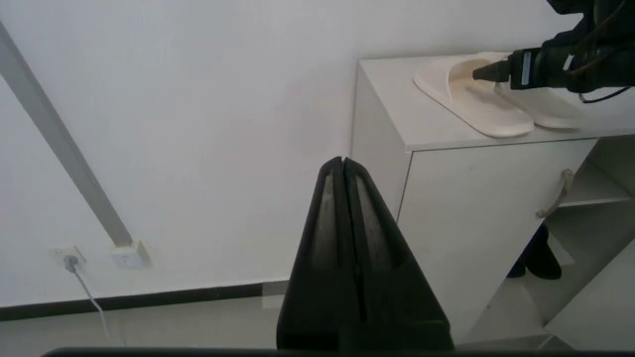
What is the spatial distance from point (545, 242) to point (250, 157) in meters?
0.687

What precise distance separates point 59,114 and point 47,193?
0.659 ft

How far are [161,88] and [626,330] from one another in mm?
1037

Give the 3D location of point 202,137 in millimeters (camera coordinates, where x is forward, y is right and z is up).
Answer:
(633, -223, 86)

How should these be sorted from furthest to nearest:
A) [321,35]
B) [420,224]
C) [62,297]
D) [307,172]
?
1. [62,297]
2. [307,172]
3. [321,35]
4. [420,224]

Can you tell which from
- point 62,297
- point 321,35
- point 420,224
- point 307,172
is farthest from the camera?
point 62,297

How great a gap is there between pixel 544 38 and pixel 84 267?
115.5 cm

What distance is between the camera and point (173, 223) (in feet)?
2.501

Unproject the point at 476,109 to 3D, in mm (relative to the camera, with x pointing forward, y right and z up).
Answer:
(380, 189, 85)

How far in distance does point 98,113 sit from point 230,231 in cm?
38.0

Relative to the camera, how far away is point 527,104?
385 mm

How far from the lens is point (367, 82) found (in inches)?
19.81

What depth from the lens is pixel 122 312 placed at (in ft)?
3.082

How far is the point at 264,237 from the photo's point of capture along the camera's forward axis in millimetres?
833

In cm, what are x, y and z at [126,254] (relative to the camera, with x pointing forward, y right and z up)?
(77.0, -45.7, -17.6)

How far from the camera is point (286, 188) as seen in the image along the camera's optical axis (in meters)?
0.739

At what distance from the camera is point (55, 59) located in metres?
0.516

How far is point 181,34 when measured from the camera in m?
0.517

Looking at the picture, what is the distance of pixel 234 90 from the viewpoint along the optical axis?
0.585 metres

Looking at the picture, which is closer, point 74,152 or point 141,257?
point 74,152

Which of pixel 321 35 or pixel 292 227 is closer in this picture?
pixel 321 35

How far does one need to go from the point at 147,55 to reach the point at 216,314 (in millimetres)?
733

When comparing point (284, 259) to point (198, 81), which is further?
point (284, 259)
